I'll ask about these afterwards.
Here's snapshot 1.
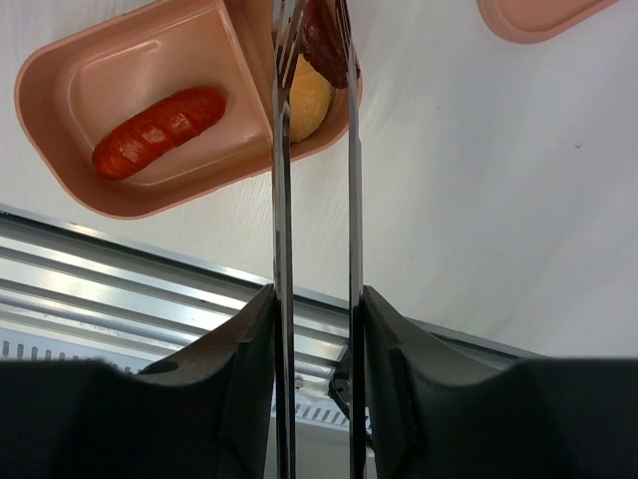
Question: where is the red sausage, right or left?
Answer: Left

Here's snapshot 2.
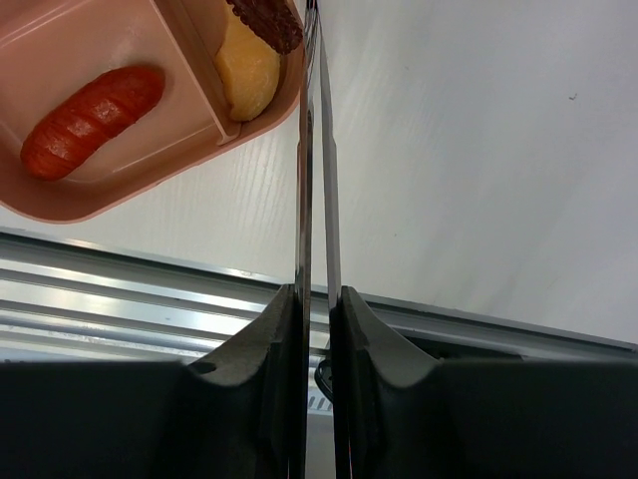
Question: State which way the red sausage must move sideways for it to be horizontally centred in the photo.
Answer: Right

